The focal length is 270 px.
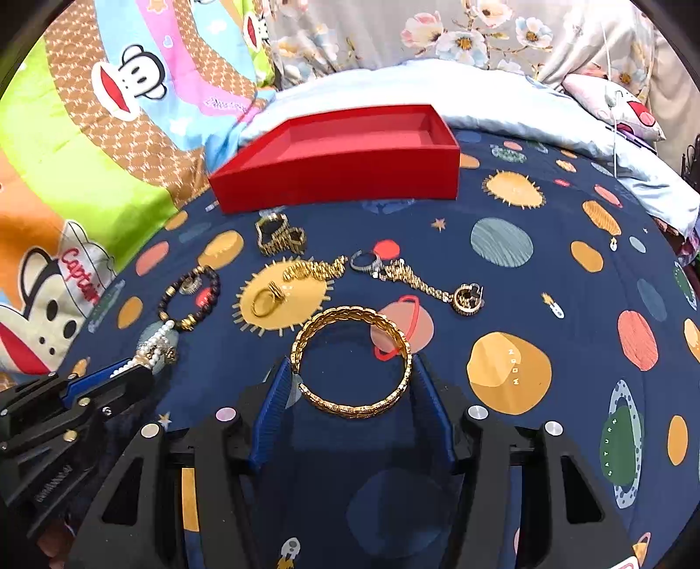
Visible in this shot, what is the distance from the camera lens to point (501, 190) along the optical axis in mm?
223

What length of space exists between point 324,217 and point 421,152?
9.8cm

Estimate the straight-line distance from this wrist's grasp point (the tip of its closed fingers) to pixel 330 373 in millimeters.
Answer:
14

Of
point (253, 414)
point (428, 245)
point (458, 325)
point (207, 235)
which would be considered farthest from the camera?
point (207, 235)

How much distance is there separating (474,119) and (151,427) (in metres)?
0.492

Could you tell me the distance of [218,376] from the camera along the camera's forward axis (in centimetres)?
14.1

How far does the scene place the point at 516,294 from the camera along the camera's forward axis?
5.74 inches

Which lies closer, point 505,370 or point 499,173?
point 505,370

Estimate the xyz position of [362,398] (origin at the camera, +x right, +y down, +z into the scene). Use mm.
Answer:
(5, 50, 124)

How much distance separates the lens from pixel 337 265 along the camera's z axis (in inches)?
7.29

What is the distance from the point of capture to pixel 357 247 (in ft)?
0.640

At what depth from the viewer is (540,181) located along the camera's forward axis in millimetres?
230

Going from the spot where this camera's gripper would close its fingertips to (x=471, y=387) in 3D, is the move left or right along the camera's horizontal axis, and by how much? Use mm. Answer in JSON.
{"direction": "right", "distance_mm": 57}

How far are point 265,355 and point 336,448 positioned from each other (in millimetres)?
67

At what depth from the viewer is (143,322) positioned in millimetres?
178

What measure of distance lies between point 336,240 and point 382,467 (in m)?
0.157

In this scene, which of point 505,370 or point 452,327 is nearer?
point 505,370

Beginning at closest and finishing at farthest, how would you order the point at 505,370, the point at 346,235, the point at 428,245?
the point at 505,370
the point at 428,245
the point at 346,235

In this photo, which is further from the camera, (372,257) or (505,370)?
(372,257)

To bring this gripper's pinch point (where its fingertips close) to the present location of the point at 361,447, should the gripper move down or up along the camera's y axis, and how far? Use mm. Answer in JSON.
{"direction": "down", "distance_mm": 32}

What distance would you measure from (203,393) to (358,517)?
108 mm

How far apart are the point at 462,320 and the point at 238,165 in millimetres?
290

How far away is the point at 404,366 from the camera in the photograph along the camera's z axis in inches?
5.15

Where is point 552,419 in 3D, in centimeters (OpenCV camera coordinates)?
(9.8, 6.0, 9.5)

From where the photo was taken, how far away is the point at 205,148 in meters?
0.374

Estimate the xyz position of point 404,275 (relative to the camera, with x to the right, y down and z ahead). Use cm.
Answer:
(3.3, -1.2, 17.0)

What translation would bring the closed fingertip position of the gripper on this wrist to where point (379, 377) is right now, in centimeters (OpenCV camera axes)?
(1.3, 0.5, 0.0)
